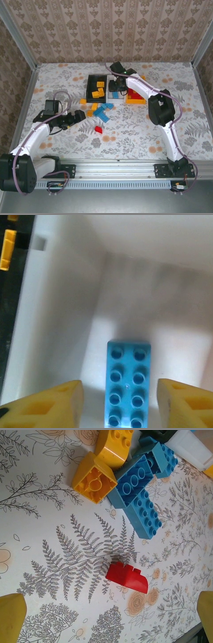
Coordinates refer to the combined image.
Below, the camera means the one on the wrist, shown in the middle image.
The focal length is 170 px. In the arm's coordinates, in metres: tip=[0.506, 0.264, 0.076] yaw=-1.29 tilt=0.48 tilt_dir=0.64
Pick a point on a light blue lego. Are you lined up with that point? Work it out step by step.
Light blue lego: at (128, 386)
Spot straight below the gripper: (126, 373)
Offset right in the image ~ 0.000 m
Offset up in the image ~ -0.009 m
Image right, in the arm's axes = (cos(yaw), sin(yaw)) = (cos(-1.29), sin(-1.29)) = (0.277, -0.961)
Image up, in the arm's axes = (-sin(yaw), cos(yaw)) = (0.961, 0.277)
Move = offset right * image right + offset up * image up = 0.000 * (0.277, -0.961) + (-0.009) * (0.961, 0.277) = (-0.009, -0.002) m
Goal = tip + move = (0.506, 0.264) + (-0.009, -0.002) = (0.497, 0.262) m
Distance to move = sqrt((-0.009)**2 + (-0.002)**2) = 0.009 m
Lined up (within 0.02 m)? 0.009 < 0.02, so yes
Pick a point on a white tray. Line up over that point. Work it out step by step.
White tray: at (161, 299)
Spot straight below the gripper: (126, 373)
Offset right in the image ~ 0.026 m
Offset up in the image ~ 0.053 m
Image right, in the arm's axes = (cos(yaw), sin(yaw)) = (cos(-1.29), sin(-1.29)) = (0.277, -0.961)
Image up, in the arm's axes = (-sin(yaw), cos(yaw)) = (0.961, 0.277)
Move = offset right * image right + offset up * image up = 0.026 * (0.277, -0.961) + 0.053 * (0.961, 0.277) = (0.058, -0.010) m
Goal = tip + move = (0.506, 0.264) + (0.058, -0.010) = (0.564, 0.254) m
Distance to move = sqrt(0.058**2 + (-0.010)**2) = 0.059 m
Lined up to begin with (within 0.02 m)? 0.059 >= 0.02, so no
